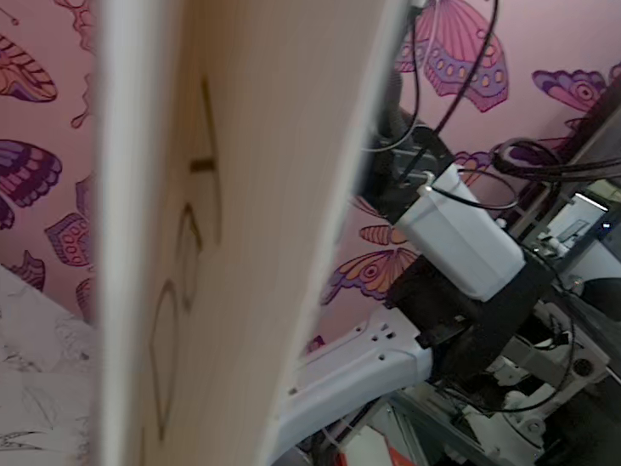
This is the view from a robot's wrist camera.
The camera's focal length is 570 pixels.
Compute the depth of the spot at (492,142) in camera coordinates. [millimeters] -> 761 mm
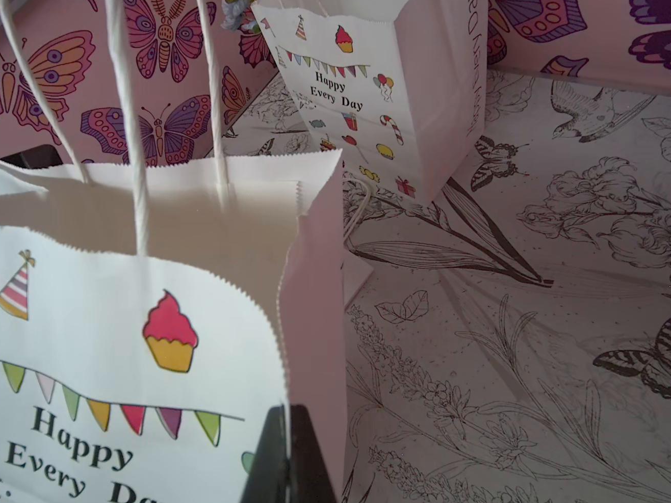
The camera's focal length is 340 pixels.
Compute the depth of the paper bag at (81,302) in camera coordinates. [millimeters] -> 123 mm
